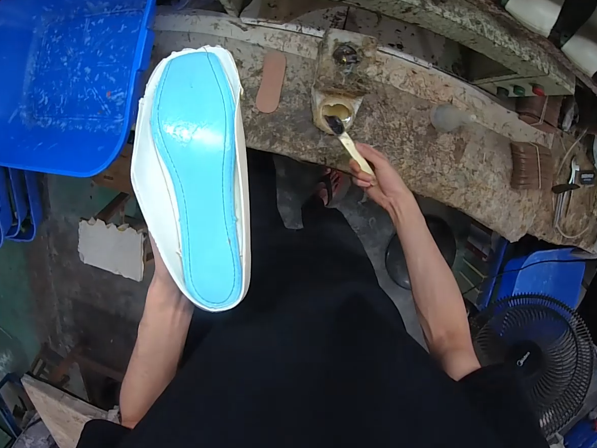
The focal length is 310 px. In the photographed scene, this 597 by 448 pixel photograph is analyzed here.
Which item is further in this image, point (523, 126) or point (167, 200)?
point (523, 126)

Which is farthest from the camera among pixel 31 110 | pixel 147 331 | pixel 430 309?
pixel 31 110

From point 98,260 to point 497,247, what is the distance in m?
1.715

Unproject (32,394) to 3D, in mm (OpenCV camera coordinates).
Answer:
(-1477, 955, 1060)

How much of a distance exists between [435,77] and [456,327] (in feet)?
1.795

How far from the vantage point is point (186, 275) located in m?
0.267

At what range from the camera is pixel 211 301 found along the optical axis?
0.267 metres

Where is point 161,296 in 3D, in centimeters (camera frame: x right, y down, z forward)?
(-14.3, 7.6, 29.8)

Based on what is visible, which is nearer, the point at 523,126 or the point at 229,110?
the point at 229,110

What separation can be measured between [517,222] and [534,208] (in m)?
0.072

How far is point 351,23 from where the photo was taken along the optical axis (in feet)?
1.890

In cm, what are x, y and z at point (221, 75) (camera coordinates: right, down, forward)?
(-6.8, -13.5, 25.5)

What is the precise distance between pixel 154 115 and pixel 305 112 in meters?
0.460

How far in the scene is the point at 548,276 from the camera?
122.4cm

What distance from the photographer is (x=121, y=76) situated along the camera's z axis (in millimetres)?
609

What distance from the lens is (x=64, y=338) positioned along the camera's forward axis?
69.73 inches

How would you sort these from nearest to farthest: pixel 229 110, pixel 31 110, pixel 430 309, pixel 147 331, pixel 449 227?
pixel 229 110
pixel 147 331
pixel 430 309
pixel 31 110
pixel 449 227

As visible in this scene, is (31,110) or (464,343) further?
(31,110)

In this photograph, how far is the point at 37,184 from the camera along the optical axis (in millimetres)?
1366

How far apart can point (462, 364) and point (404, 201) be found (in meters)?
0.300

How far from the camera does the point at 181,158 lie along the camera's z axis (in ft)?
0.812

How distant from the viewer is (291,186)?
1.387 m

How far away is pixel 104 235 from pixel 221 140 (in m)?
1.055
